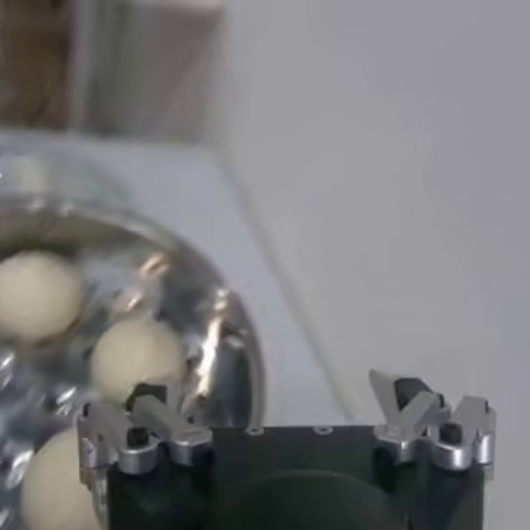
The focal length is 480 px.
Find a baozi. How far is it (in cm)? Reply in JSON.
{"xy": [33, 291], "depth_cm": 37.0}
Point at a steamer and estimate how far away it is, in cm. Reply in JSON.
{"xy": [225, 346], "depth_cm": 38.3}
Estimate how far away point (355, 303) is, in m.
0.62
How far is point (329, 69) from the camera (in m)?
0.66
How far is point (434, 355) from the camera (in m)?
0.50
